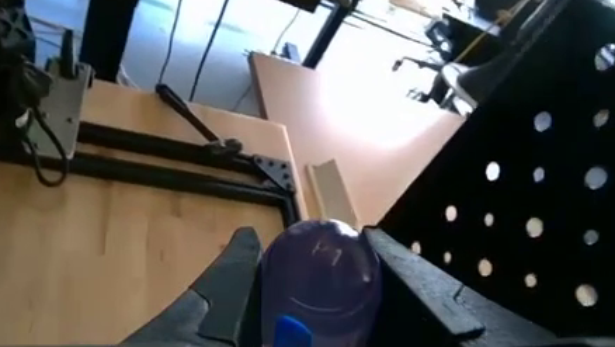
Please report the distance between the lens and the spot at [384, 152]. approximately 103.1cm
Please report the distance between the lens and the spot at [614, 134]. approximately 13.8cm
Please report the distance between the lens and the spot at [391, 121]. approximately 116.1cm
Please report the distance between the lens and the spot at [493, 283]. approximately 16.8cm
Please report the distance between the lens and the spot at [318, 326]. approximately 8.3cm
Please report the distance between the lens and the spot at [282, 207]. approximately 63.6cm
